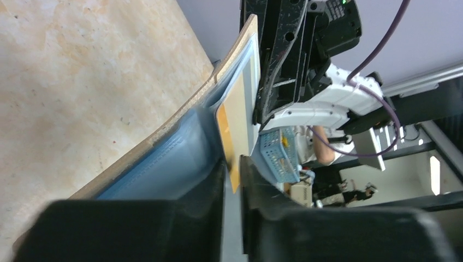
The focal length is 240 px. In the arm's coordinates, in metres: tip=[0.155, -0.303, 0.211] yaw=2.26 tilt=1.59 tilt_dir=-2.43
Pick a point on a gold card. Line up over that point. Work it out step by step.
Gold card: at (236, 125)
Where the gripper would land: (54, 220)
Error right in the picture ≈ -0.015 m (measured in the arm's xy plane; from this camera angle, the point appears right of the landing spot)
Error up in the picture ≈ 0.015 m
Picture right, in the arm's axes = (cos(yaw), sin(yaw)) = (cos(2.26), sin(2.26)) = (-0.636, 0.772)
Picture up, in the arm's axes = (-sin(yaw), cos(yaw)) = (-0.772, -0.636)
Move = error right × picture right + error up × picture up = -0.015 × (-0.636, 0.772) + 0.015 × (-0.772, -0.636) = (-0.002, -0.021) m
Target = tip + move = (0.155, -0.303) + (-0.002, -0.021) = (0.153, -0.324) m
Length of the move = √((-0.002)² + (-0.021)²) = 0.021 m
Already lined up (within 0.02 m)? 0.021 ≥ 0.02, so no
